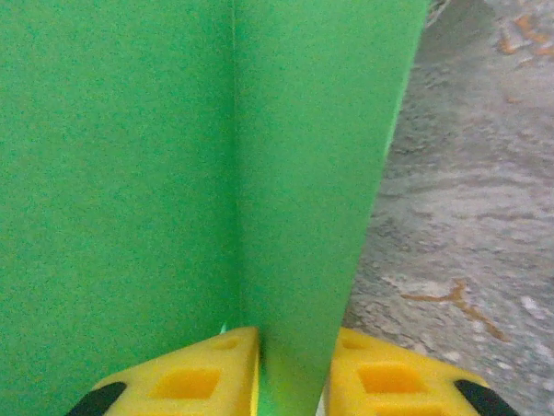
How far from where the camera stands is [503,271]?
0.238 feet

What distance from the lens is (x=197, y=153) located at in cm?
9.3

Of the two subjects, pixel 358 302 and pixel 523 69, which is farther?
pixel 358 302

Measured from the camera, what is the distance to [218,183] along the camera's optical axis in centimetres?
9.8

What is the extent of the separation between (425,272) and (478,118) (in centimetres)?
3.5

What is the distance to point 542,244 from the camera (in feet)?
0.225

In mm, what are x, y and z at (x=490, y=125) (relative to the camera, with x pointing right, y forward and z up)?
(43, 71, 17)

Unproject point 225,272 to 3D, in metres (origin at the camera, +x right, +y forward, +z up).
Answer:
(-0.015, 0.102, -0.018)

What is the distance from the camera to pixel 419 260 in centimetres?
8.2

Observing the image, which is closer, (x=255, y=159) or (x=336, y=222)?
(x=336, y=222)

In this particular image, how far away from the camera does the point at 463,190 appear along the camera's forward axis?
7.5cm

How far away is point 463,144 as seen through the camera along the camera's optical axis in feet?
0.244

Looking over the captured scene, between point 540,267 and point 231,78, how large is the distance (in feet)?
0.269

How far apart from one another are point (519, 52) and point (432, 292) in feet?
0.170

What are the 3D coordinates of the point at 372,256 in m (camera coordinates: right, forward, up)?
(0.023, 0.088, -0.012)

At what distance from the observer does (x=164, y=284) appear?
0.093 meters

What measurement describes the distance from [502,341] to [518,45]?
5.9cm

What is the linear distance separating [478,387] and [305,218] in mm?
42

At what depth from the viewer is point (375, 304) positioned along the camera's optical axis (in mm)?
88

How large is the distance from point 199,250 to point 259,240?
19 mm
